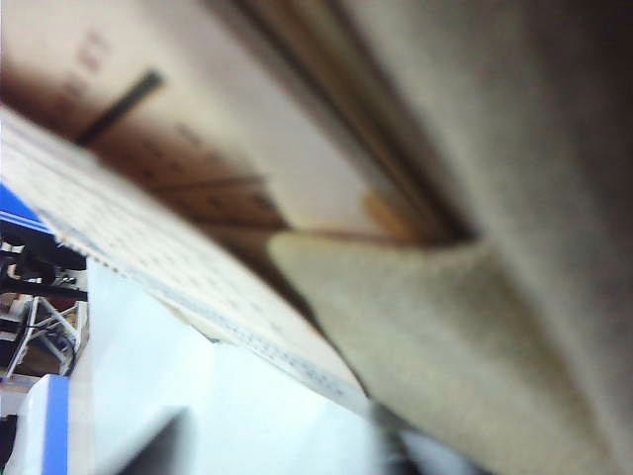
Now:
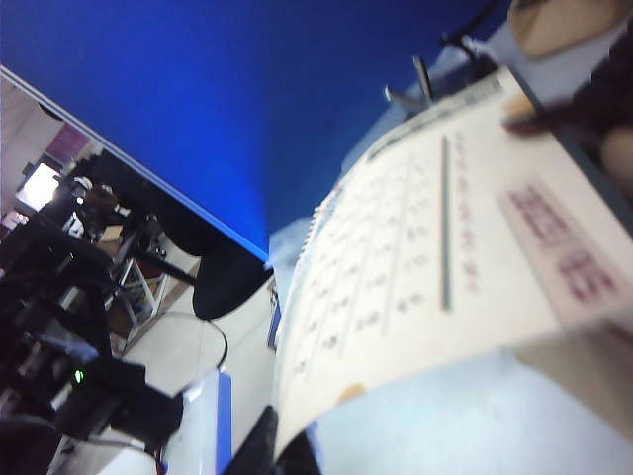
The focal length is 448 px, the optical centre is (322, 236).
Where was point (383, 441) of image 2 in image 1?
[138, 384]
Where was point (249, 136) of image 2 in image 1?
out of view
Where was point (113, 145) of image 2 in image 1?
out of view
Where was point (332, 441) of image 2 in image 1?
[106, 405]
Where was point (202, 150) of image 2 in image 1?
out of view
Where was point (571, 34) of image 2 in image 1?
out of view
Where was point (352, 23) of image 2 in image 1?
out of view
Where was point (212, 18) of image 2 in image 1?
out of view
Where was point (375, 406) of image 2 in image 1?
[134, 348]
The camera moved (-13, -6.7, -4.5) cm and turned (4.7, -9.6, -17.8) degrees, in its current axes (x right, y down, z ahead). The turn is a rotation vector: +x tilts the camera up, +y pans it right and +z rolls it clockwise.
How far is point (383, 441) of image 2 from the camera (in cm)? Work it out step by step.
In image 1: (138, 384)
Lens distortion: small
With the camera's turn undone = (138, 384) rotated by (-4.7, 9.6, 17.8) degrees = (177, 364)
Parallax in x = 177 - 383 = -206 px
Pixels from centre = 177 - 322 = -145 px
Depth = (focal length * move right - pixels from centre * move ahead) / parallax = (448 * (-13) - (-145) * (-4.5)) / (-206) = (-5824 - 652.5) / (-206) = -6476.5 / (-206) = 31.4 cm
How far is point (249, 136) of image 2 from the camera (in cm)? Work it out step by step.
In image 1: out of view, so can't triangulate
Depth: about 53.2 cm
